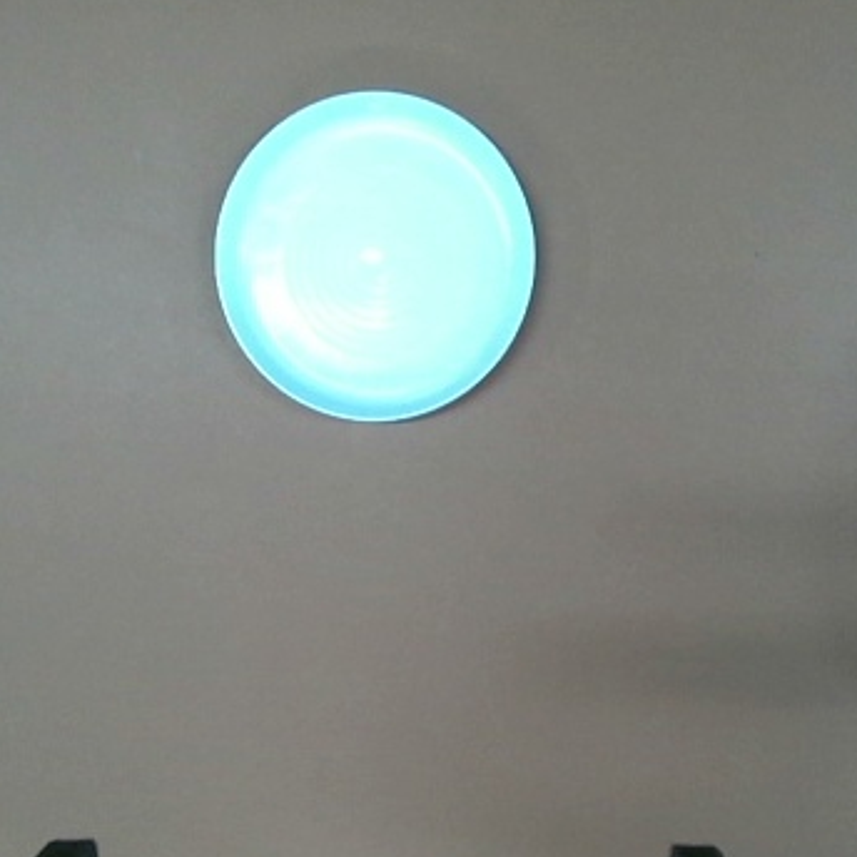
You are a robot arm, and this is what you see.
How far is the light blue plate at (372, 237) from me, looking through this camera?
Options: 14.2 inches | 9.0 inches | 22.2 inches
22.2 inches
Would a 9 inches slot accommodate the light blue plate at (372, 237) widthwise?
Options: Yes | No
Yes
